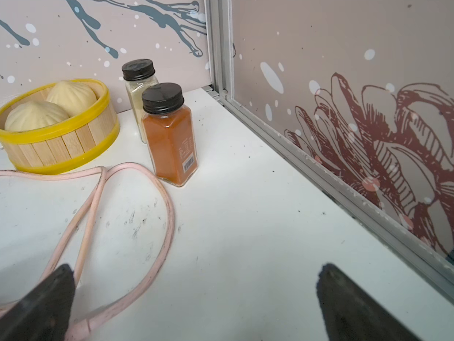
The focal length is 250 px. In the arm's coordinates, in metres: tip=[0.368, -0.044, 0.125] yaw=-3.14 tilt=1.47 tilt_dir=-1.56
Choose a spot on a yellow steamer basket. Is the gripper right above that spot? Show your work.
Yellow steamer basket: at (55, 143)
Going straight down, the gripper lands: below the picture
Gap right in the picture ≈ -0.187 m
Gap up in the picture ≈ 0.205 m
Picture right, in the arm's axes = (cos(yaw), sin(yaw)) = (cos(-3.14), sin(-3.14)) = (-1.000, -0.002)
Picture up, in the arm's axes = (-sin(yaw), cos(yaw)) = (0.002, -1.000)
Move = gap right × picture right + gap up × picture up = -0.187 × (-1.000, -0.002) + 0.205 × (0.002, -1.000) = (0.187, -0.205) m
New position = tip + move = (0.368, -0.044) + (0.187, -0.205) = (0.555, -0.249) m
Distance to move = √(0.187² + (-0.205)²) = 0.277 m
Lined up (within 0.02 m)? 0.277 ≥ 0.02, so no
